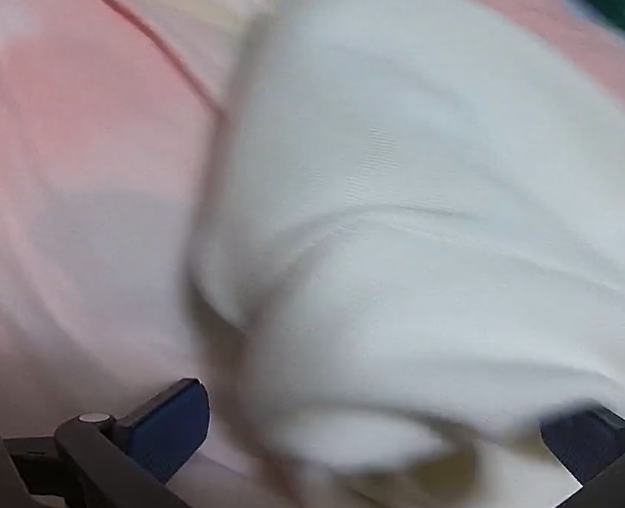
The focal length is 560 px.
point (x=46, y=334) distance to camera: 153 mm
direct distance point (x=25, y=350)–point (x=31, y=143): 74 mm
direct distance point (x=91, y=137)–point (x=54, y=255): 50 mm
point (x=72, y=266) distance from viewpoint: 168 mm
depth of point (x=31, y=143): 177 mm
depth reading for point (x=25, y=350): 148 mm
point (x=54, y=255) depth value: 166 mm
nearer to lens (point (x=31, y=338) / point (x=91, y=137)): point (x=31, y=338)
